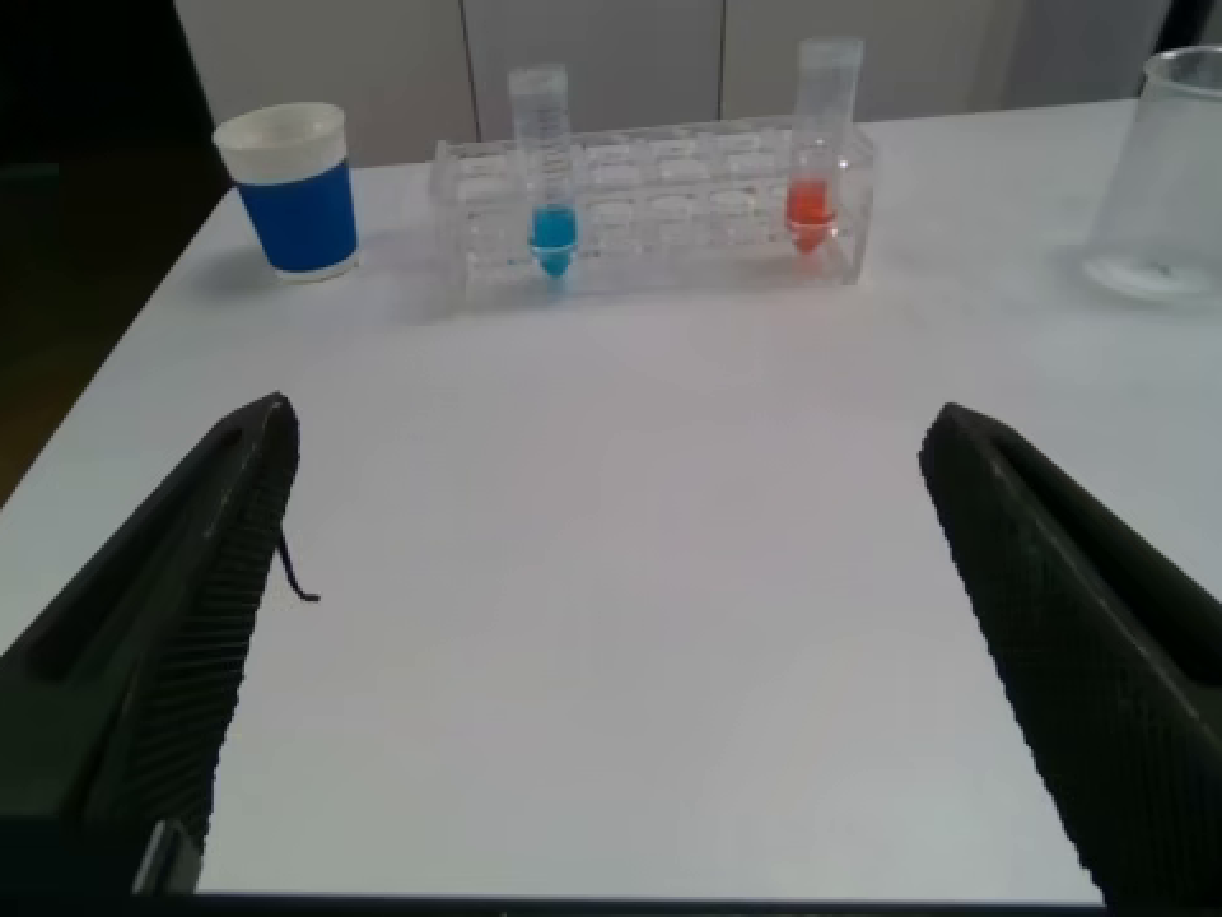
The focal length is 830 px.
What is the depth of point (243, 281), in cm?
53.3
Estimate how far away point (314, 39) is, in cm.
119.6
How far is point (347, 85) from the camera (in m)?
1.249
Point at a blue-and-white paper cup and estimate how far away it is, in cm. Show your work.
Location: (283, 151)
Edge pixels: (276, 105), (295, 280)
Apparent size = √((295 − 276)² + (280 − 105)²) = 176 px
Actual size ≈ 10.7 cm
Distance from the camera = focal length × actual size ÷ apparent size = 830 × 10.7 ÷ 176 = 50.5 cm
